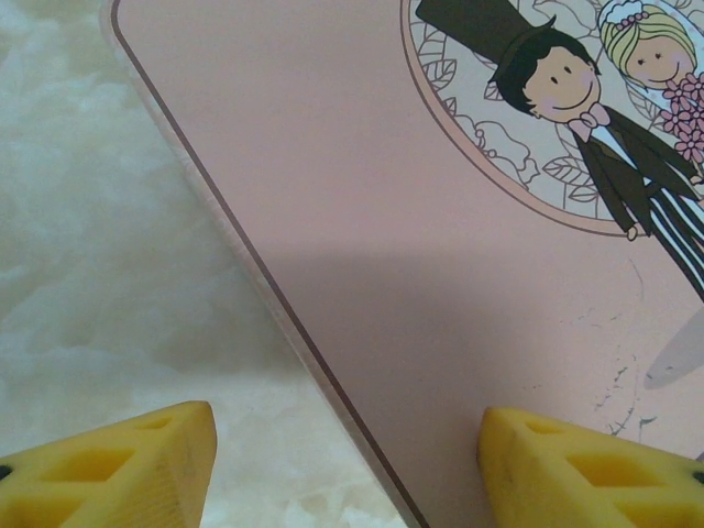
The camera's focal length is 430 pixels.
<question>At what distance from the camera does the surface at 17,231 appear?</question>
<answer>Approximately 172 mm</answer>
<question>How far off is the surface at 372,372 from whoever took this picture?</question>
<answer>Approximately 96 mm</answer>
<question>For this image, determine the depth of the surface at 569,242.</question>
<answer>Approximately 108 mm</answer>
<question>I need to know which is nearer the camera, the surface at 403,497 or the surface at 336,79.</question>
<answer>The surface at 403,497</answer>
<question>Judge whether the surface at 279,75 lies more than 200 mm away from the camera. Answer yes or no.</question>
<answer>No</answer>
<question>Let me know the depth of the surface at 312,264.</question>
<answer>Approximately 101 mm</answer>
